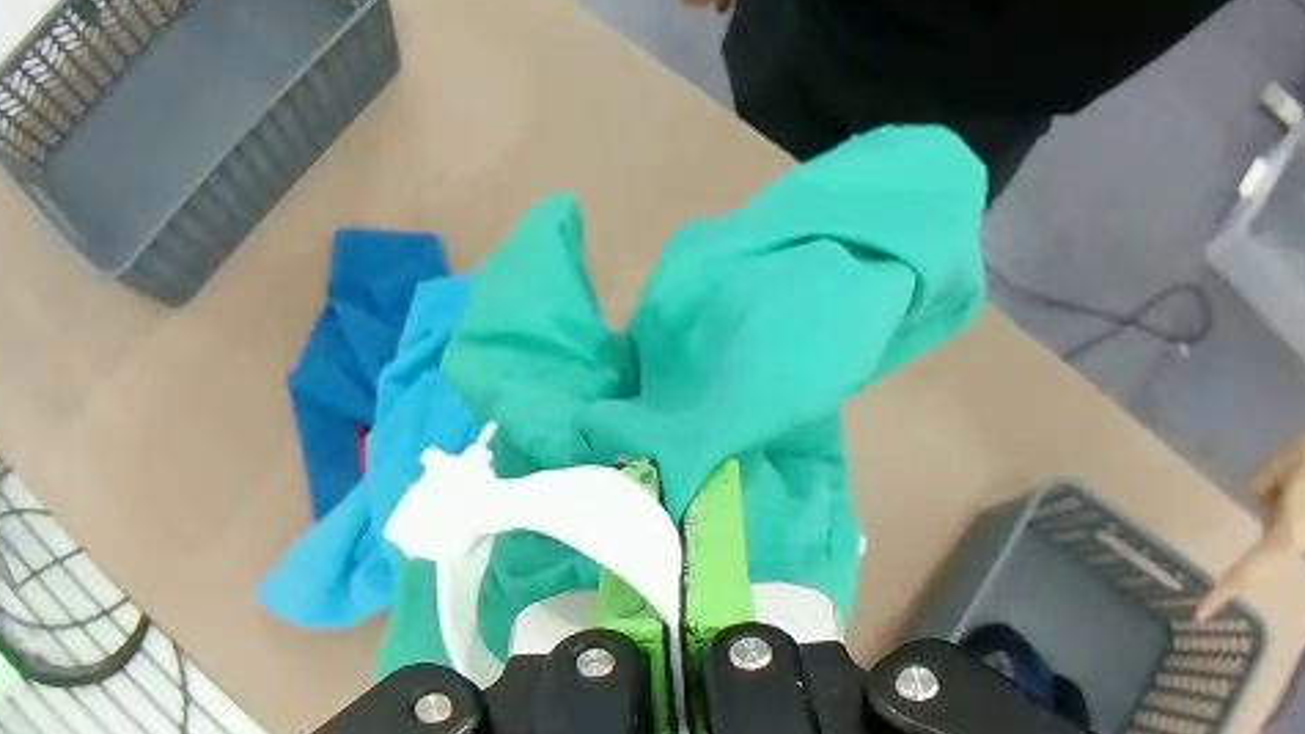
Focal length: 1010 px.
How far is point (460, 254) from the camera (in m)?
0.745
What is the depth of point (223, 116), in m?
0.745
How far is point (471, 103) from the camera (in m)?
0.776
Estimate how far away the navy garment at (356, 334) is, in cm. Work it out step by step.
Physical span ≈ 18.5 cm
Edge pixels: (305, 459), (400, 231)
Span in pixels = √((400 - 305)² + (459 - 231)²) = 247 px
Depth = focal length · physical span / span in pixels = 1010 · 18.5 / 247 = 75.6 cm
